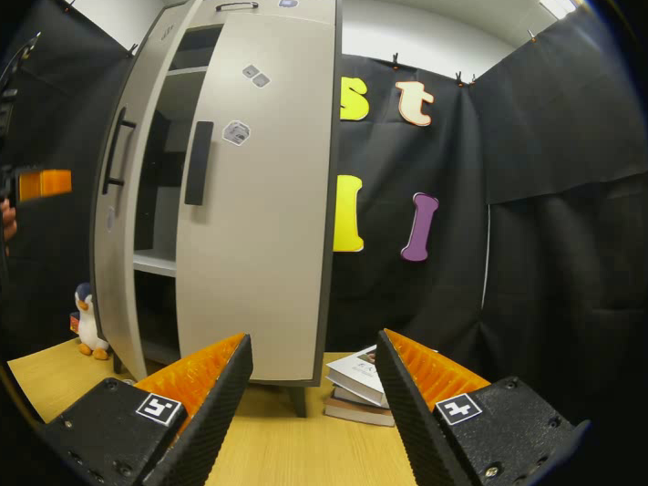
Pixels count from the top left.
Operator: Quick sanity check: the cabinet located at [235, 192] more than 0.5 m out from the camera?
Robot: no
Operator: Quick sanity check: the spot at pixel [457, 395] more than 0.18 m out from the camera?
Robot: no
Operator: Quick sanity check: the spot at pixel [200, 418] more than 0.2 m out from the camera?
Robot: no
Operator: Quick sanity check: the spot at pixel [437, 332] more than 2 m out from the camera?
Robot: no
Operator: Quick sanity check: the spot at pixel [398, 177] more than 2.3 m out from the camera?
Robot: no
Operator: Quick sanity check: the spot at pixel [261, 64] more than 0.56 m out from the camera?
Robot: no
